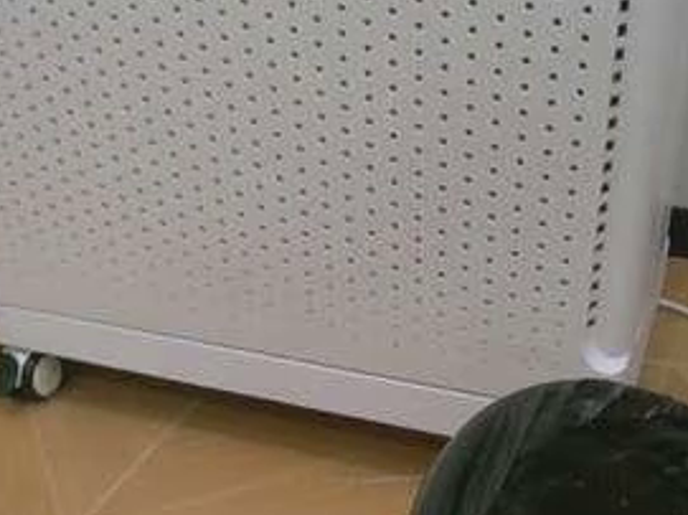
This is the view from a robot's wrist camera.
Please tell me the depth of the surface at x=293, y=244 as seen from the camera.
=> That's 0.729 m.
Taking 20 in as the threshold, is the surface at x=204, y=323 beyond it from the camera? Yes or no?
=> Yes.
